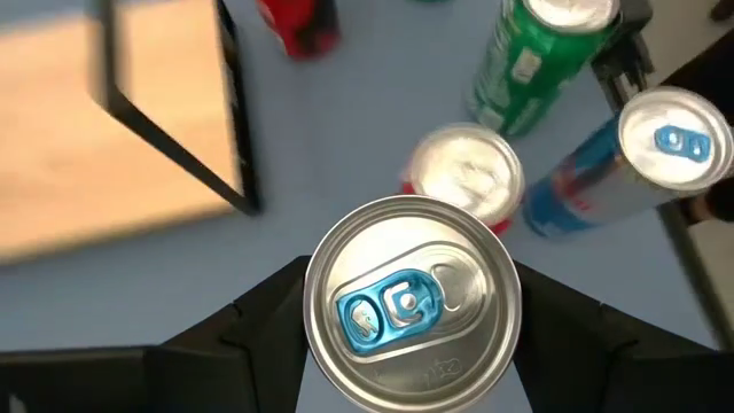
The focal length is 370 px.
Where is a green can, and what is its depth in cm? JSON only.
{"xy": [552, 32], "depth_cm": 20.8}
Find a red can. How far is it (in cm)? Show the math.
Pixel: (465, 168)
Edges: (417, 148), (522, 194)
Apparent size = √((522 - 417)² + (194 - 148)²) = 115 px
Physical size ≈ 5.8 cm
Depth = focal length × physical size / apparent size = 370 × 5.8 / 115 = 18.7 cm
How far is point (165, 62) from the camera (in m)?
0.316
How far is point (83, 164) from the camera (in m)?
0.285
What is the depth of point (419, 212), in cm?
9.5
